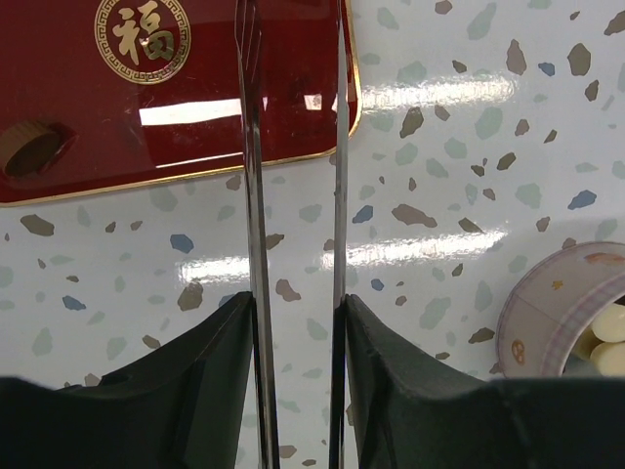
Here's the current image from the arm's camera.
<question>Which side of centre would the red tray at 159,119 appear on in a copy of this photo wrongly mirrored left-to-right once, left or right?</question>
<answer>right</answer>
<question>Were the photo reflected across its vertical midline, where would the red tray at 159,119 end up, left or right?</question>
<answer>right</answer>
